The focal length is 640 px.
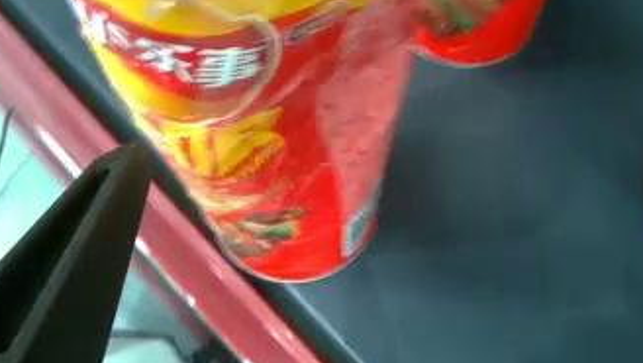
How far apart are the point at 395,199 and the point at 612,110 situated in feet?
0.356

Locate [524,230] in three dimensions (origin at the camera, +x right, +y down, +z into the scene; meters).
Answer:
(0.084, 0.021, 0.260)

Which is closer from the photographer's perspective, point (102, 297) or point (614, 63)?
point (102, 297)

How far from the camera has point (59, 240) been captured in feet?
0.310

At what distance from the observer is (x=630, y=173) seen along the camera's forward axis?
270mm

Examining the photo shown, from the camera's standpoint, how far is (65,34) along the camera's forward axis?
0.305m

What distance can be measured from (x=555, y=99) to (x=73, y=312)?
246mm

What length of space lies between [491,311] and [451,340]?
0.78 inches

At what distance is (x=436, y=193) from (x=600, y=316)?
8.1cm

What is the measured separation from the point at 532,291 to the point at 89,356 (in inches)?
7.72

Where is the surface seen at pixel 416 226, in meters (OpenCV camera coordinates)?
(0.039, 0.019, 0.261)

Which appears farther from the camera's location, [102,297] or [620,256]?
[620,256]

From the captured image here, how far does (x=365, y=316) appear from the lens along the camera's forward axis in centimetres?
24.7

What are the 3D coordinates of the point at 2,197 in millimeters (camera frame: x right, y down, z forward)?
(-625, 32, 1282)

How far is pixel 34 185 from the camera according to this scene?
1.281m

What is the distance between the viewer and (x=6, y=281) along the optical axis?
8.7cm

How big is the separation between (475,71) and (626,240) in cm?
9.8

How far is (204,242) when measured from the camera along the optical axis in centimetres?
25.8

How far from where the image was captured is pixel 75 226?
9.8cm

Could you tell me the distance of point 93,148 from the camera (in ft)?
0.929
